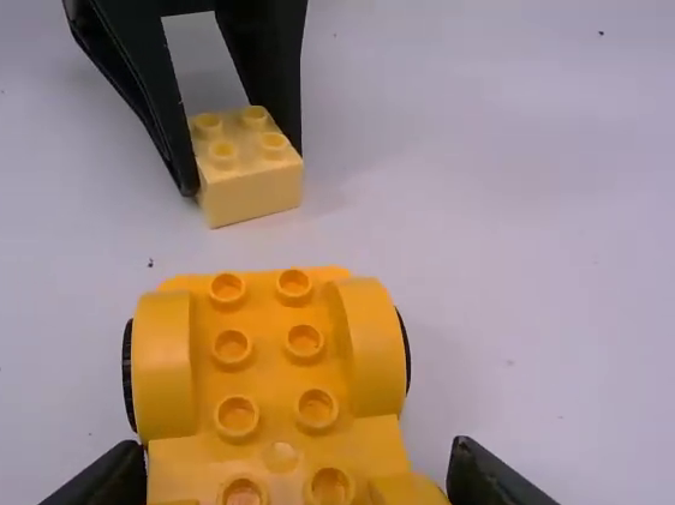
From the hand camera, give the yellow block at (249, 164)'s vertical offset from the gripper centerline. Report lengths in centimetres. up by 4 centimeters
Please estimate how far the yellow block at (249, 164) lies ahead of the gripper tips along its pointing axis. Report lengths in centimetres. approximately 8 centimeters
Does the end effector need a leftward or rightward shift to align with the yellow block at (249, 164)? left
